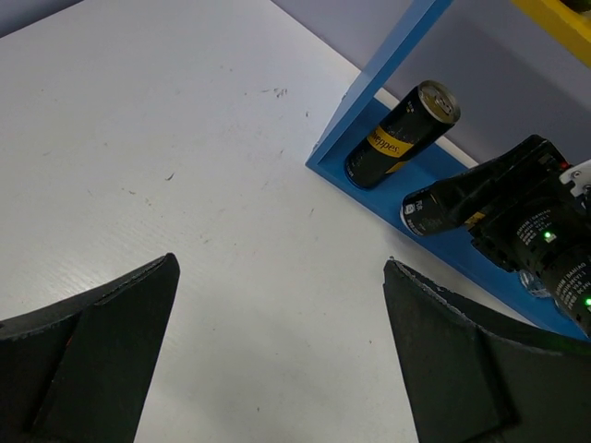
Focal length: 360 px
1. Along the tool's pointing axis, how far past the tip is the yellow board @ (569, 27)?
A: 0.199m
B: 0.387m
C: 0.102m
A: 0.199m
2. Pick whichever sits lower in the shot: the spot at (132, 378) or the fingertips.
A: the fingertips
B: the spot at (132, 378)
B: the spot at (132, 378)
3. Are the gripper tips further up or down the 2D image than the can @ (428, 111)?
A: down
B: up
A: down
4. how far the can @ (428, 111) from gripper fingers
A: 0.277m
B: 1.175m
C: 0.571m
A: 0.277m
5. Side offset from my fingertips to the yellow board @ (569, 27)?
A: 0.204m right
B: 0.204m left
A: 0.204m right
